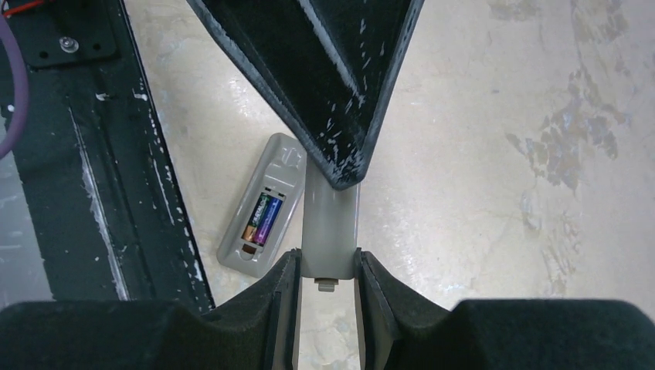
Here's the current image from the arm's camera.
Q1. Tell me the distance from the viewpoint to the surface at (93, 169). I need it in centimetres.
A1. about 28.6 cm

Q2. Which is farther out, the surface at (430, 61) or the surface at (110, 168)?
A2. the surface at (430, 61)

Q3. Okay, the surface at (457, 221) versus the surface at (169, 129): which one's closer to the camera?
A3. the surface at (169, 129)

